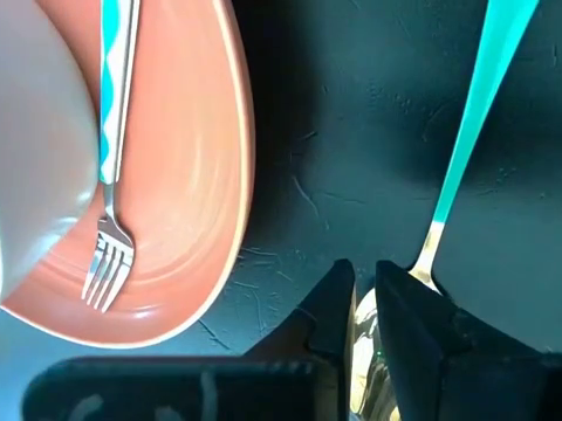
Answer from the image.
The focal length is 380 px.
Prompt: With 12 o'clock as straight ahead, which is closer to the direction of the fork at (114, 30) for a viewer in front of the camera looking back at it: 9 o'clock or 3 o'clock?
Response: 3 o'clock.

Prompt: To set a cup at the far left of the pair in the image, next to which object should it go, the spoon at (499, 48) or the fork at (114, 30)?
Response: The fork.

